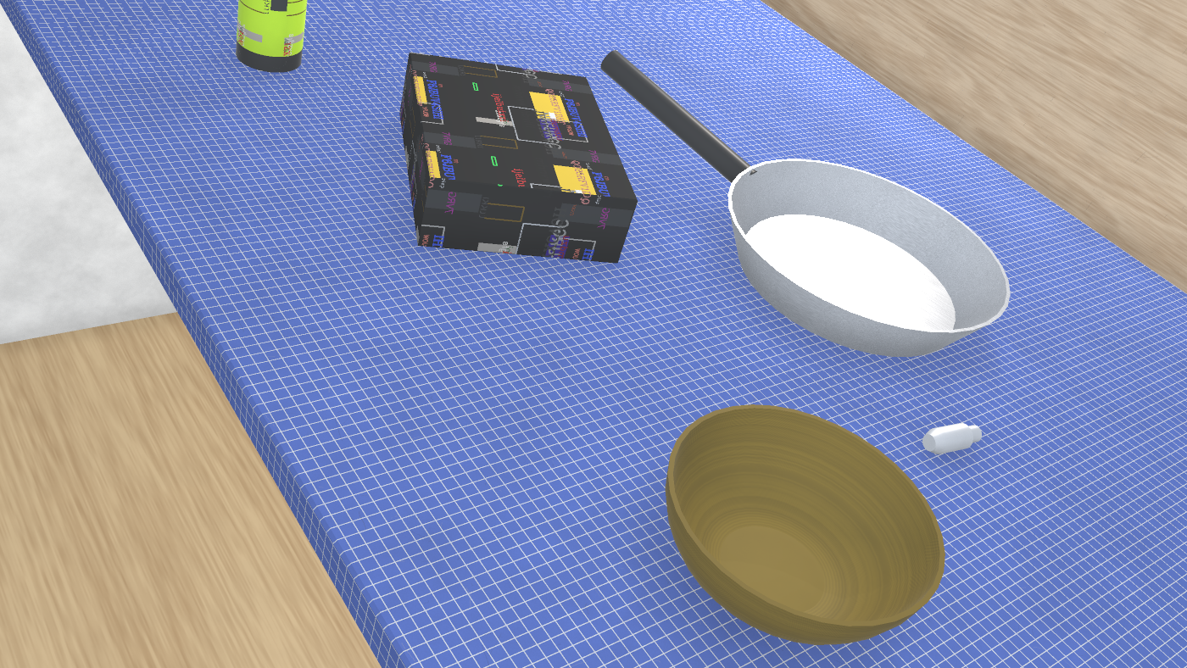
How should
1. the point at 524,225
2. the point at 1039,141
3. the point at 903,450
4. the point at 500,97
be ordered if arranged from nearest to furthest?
1. the point at 903,450
2. the point at 524,225
3. the point at 500,97
4. the point at 1039,141

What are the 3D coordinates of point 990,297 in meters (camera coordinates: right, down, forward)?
(0.323, -0.029, 0.882)

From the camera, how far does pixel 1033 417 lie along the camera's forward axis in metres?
0.823

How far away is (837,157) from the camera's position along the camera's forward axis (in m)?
1.096

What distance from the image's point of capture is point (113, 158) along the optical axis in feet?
2.575

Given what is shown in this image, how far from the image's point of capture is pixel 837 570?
25.09 inches

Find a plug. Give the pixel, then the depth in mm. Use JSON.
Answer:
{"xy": [951, 437], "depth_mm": 748}

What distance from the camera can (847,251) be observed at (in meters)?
0.942

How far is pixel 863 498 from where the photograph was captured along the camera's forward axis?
0.653 metres

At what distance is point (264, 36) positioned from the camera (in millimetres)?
919

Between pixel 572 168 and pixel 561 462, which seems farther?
pixel 572 168

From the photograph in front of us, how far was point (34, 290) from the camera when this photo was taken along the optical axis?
1.453m

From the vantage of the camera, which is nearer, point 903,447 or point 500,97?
point 903,447

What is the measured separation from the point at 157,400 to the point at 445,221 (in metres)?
0.851

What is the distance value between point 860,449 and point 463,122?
0.393m

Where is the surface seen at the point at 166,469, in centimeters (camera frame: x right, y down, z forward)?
(-54.3, 17.2, 138.1)

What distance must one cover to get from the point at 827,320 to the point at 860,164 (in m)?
0.339

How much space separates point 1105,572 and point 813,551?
21.1 cm

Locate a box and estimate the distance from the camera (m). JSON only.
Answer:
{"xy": [511, 162], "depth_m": 0.805}
